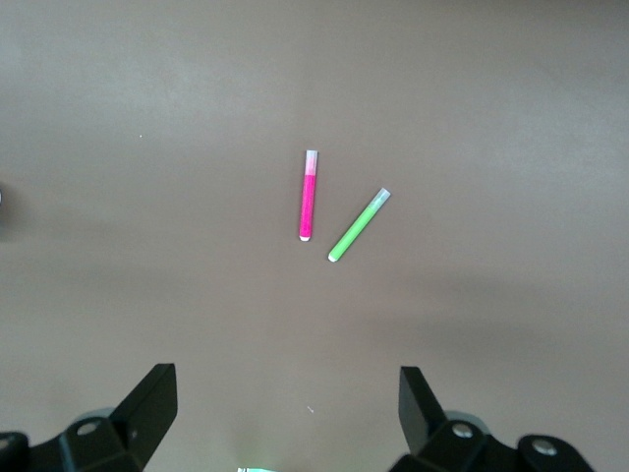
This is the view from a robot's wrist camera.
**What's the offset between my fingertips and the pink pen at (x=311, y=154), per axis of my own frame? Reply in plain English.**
Approximately 0.6 centimeters to the right, 13.3 centimeters up and 40.4 centimeters forward.

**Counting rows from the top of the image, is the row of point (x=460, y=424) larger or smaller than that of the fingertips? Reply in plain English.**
The row number is larger for point (x=460, y=424).

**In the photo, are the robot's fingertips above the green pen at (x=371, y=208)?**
No.

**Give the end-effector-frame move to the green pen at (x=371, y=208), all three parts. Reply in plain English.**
Roughly 9.5 centimeters to the right, 5.5 centimeters up and 40.2 centimeters forward.

